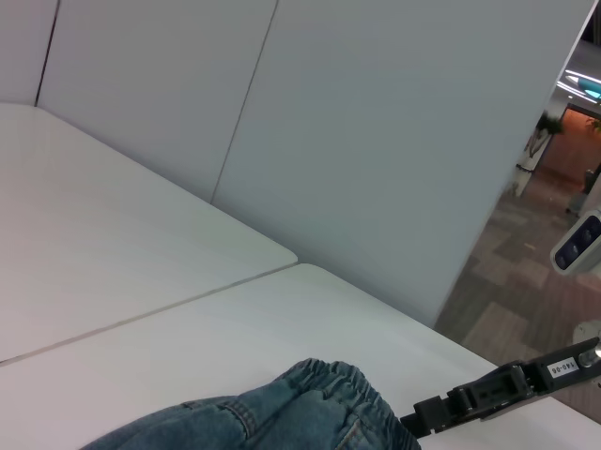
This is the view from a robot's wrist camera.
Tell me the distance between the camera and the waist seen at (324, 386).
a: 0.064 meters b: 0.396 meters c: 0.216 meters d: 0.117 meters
b: 0.396 meters
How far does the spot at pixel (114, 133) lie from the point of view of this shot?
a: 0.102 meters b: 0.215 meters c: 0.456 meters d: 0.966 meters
d: 0.966 meters
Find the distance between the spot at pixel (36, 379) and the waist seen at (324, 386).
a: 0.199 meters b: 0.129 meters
a: 0.199 meters
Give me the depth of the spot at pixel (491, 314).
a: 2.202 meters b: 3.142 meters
b: 3.142 meters
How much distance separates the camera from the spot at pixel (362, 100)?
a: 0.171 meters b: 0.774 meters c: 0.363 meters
b: 0.774 meters
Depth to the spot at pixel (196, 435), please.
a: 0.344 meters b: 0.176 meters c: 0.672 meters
a: 0.344 meters
